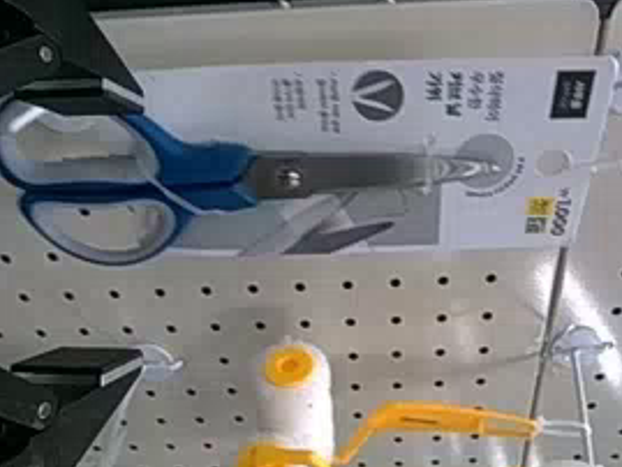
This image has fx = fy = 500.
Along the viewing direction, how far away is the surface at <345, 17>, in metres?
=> It's 0.234 m away.
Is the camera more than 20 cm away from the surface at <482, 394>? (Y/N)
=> Y
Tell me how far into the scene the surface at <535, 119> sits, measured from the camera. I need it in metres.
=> Looks like 0.161 m.
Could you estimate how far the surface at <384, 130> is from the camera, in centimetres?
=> Looks like 17.0 cm.
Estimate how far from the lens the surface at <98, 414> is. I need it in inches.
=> It's 5.1 in away.
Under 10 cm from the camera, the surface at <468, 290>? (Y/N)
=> N
